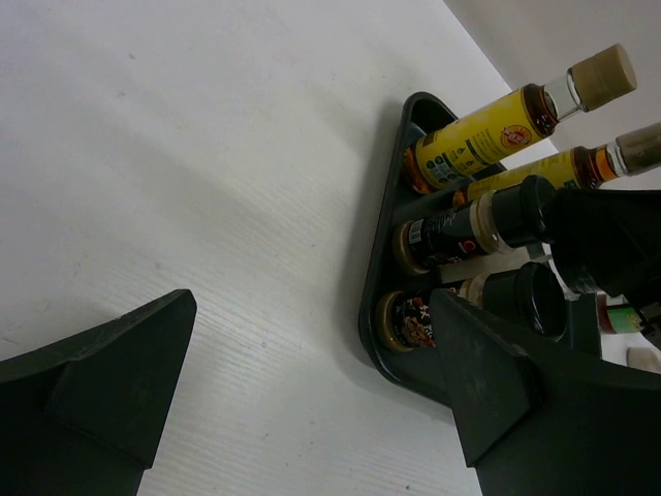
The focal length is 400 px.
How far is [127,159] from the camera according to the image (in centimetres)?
19.1

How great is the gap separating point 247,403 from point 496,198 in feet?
0.588

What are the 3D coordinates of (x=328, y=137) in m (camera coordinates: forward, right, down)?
(0.281, 0.004, -0.081)

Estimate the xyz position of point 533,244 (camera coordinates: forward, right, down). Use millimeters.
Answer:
(232, 122, -5)

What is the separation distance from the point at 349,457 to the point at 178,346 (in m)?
0.143

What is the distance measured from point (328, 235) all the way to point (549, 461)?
198 millimetres

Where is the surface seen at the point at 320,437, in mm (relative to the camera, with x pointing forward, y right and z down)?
(222, -1, 102)

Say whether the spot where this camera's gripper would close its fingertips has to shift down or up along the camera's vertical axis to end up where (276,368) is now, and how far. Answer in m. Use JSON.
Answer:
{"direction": "down", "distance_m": 0.044}

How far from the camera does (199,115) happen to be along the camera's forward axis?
0.222 m

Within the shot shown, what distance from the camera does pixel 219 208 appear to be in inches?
8.51

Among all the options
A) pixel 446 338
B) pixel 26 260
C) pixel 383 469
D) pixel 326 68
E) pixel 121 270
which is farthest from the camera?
pixel 326 68

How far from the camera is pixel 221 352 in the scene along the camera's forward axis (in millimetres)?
198

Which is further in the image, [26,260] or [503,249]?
[503,249]

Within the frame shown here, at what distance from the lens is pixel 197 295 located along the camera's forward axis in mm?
198

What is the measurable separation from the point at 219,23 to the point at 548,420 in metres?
0.265

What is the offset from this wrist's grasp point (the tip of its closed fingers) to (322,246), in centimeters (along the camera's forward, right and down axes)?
(10.5, 0.5, -2.1)

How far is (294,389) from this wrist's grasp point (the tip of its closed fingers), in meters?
0.090

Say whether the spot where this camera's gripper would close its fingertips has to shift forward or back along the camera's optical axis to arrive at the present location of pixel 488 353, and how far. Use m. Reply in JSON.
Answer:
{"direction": "back", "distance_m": 0.052}

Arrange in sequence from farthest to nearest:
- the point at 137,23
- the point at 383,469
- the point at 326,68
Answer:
the point at 326,68 → the point at 383,469 → the point at 137,23

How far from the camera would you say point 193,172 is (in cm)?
21.1

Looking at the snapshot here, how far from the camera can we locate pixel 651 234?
8.03 inches

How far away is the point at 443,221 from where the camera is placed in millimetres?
260

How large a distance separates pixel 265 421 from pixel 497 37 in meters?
0.528

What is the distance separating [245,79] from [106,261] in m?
0.141

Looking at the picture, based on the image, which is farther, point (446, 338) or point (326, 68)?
point (326, 68)

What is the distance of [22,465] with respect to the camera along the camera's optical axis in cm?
7.0

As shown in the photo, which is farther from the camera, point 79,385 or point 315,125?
point 315,125
